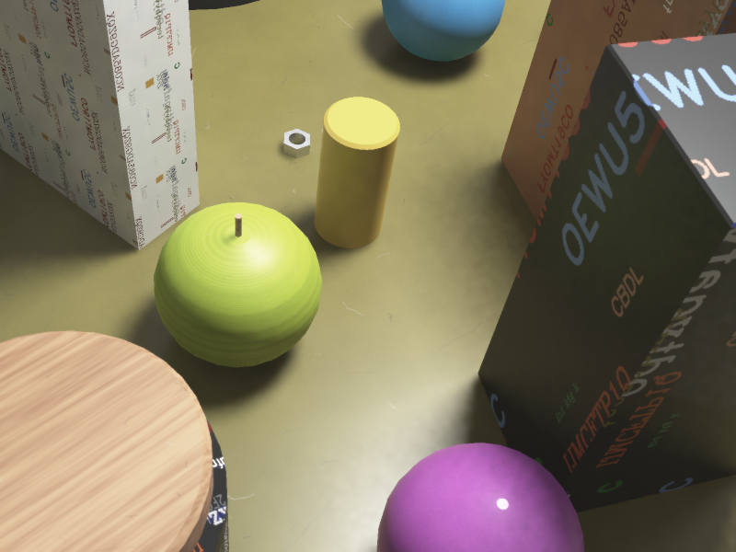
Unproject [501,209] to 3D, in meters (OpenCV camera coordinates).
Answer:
(0.065, -0.033, 0.431)

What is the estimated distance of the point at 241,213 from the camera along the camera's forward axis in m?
0.33

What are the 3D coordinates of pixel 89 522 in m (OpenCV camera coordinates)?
(-0.063, 0.056, 0.201)

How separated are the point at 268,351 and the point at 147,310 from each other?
6.9cm

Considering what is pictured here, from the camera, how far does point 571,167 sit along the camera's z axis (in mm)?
267

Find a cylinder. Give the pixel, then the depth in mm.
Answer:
[355, 171], 364 mm

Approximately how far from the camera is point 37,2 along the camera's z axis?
316 millimetres

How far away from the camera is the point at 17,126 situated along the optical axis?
1.281ft

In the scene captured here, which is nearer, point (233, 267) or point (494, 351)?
point (233, 267)

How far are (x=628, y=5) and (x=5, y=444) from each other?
0.26m

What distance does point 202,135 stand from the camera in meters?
0.44

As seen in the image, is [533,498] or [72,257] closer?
[533,498]

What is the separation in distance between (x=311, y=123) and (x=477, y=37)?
0.10 m

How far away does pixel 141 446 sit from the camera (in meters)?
0.21

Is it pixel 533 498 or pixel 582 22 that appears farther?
pixel 582 22

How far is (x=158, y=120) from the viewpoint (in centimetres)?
34.9

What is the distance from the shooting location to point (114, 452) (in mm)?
212

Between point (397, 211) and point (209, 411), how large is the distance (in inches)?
5.42
